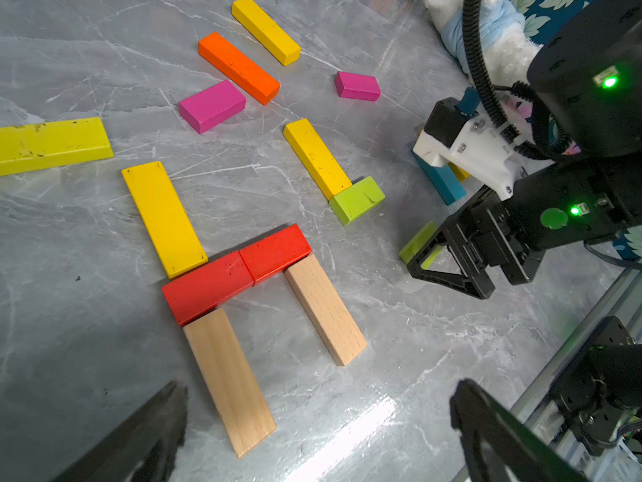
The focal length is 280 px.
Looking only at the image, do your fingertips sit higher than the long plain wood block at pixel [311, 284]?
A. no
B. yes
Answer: A.
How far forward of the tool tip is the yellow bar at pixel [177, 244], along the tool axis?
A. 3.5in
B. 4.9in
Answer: B.
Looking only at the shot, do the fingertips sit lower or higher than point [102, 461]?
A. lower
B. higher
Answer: B.
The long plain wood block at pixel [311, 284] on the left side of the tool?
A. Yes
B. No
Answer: A.
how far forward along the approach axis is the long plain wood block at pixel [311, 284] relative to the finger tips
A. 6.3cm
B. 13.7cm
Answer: B.
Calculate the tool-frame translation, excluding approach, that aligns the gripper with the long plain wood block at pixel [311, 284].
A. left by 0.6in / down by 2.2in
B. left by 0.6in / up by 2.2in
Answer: A.
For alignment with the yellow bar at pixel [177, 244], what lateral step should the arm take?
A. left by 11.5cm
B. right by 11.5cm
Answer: A.
